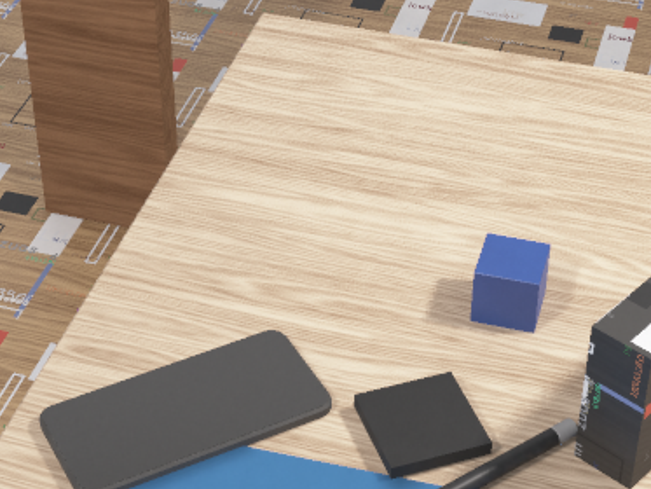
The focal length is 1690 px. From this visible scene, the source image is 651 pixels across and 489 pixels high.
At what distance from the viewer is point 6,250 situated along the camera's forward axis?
231.3 centimetres

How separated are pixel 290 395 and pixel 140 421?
0.275 ft

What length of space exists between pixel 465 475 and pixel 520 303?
0.431ft

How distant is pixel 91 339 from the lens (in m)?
0.982

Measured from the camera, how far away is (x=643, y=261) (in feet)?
3.408

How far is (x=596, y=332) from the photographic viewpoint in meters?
0.854

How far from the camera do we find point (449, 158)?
1119 mm

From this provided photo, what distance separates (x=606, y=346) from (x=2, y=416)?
1.339 metres

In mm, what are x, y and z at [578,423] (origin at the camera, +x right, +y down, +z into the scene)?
(133, 94, 897)

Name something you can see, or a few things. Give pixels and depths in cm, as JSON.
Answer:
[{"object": "block", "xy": [510, 282], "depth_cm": 96.8}, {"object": "phone", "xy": [182, 414], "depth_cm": 92.4}, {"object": "tile", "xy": [421, 425], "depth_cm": 91.5}]

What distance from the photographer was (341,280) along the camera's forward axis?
102.3cm

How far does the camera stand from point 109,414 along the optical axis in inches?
36.35

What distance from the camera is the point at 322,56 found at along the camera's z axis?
3.977ft

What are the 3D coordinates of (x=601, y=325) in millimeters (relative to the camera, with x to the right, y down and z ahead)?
(138, 41, 852)
